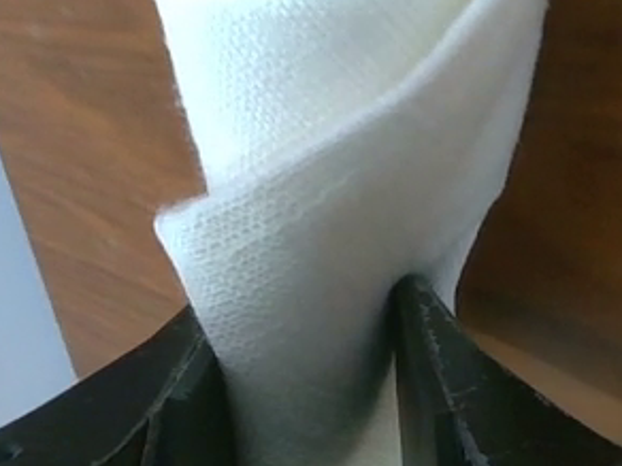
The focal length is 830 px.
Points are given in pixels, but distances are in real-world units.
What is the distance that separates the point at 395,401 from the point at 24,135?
5.44 inches

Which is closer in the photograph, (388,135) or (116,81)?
(388,135)

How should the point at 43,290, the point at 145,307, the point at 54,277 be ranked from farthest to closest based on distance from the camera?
the point at 43,290
the point at 54,277
the point at 145,307

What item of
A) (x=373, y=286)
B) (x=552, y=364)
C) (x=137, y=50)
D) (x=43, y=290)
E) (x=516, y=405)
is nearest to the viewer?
(x=516, y=405)

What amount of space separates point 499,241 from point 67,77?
11.3 cm

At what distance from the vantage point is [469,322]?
151 mm

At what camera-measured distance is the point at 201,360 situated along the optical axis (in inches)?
4.12

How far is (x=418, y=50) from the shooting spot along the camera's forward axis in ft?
0.315

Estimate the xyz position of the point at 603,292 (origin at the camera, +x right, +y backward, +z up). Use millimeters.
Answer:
(46, -128, -9)

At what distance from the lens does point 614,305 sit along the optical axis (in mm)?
128

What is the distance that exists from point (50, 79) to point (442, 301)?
0.395 ft

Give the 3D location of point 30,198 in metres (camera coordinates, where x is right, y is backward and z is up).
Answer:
(-0.080, -0.243, 0.010)

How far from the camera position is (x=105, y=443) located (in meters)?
0.079

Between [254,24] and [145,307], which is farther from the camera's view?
[145,307]

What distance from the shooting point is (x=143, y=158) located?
0.634ft

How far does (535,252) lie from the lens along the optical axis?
132 millimetres

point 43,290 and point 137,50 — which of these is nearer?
point 137,50

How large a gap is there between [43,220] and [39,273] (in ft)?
0.089

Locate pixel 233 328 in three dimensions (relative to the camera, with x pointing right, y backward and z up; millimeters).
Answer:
(-10, -112, -12)

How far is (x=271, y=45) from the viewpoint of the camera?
97mm

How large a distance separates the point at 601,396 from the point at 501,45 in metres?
0.071

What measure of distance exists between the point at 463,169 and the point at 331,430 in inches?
1.83

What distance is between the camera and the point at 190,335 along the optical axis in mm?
113
